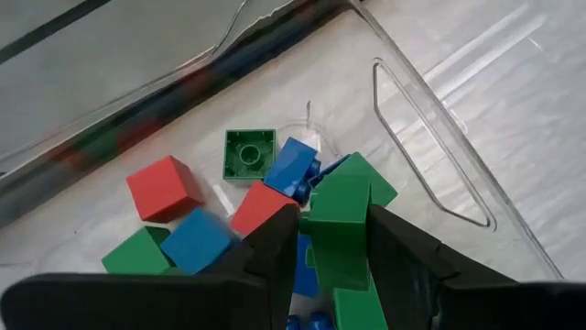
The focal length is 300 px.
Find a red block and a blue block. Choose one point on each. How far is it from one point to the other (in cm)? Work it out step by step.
Red block: at (166, 191), depth ≈ 17.6 cm
Blue block: at (296, 165), depth ≈ 17.4 cm
Offset across the image ≈ 7.9 cm
Depth offset = 17.6 − 17.4 = 0.2 cm
Straight-line distance = √(offset across the image² + depth offset²) = √(7.9² + 0.2²) = 7.9 cm
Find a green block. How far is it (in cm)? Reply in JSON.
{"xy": [137, 258], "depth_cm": 16.7}
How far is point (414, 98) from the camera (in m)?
0.22
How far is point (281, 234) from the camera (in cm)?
8.0
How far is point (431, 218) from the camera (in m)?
0.20
